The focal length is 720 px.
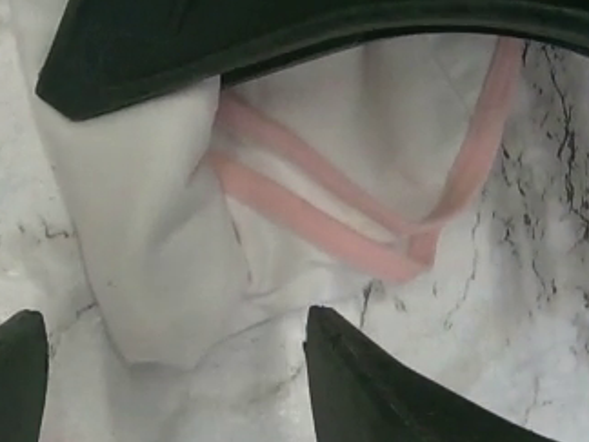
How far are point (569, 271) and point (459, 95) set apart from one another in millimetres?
62

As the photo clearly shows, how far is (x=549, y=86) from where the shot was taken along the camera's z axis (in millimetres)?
206

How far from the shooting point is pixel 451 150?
198 mm

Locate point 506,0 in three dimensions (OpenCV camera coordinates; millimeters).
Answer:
(33, -35, 117)

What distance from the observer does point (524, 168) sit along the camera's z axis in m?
0.207

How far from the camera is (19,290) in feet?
0.600

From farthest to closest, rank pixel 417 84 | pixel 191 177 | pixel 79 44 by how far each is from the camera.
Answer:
pixel 417 84 > pixel 191 177 > pixel 79 44

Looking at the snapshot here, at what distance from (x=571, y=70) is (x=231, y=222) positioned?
0.103m

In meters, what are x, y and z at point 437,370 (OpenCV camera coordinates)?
(0.040, 0.042, 0.207)

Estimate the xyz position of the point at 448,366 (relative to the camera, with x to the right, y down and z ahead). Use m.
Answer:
(0.043, 0.041, 0.208)

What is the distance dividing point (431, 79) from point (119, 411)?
12.2cm

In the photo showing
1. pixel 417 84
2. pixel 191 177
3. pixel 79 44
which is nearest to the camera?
pixel 79 44

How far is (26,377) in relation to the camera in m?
0.124

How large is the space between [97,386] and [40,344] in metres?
0.058

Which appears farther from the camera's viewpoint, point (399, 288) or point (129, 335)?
point (399, 288)

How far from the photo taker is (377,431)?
89 millimetres

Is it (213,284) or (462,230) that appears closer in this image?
(213,284)

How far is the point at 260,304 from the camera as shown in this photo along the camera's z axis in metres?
0.195

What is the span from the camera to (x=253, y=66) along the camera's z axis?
16.1 centimetres

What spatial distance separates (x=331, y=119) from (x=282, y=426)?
86 mm

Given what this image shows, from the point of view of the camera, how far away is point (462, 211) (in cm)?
20.0

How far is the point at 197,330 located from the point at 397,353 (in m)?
0.057
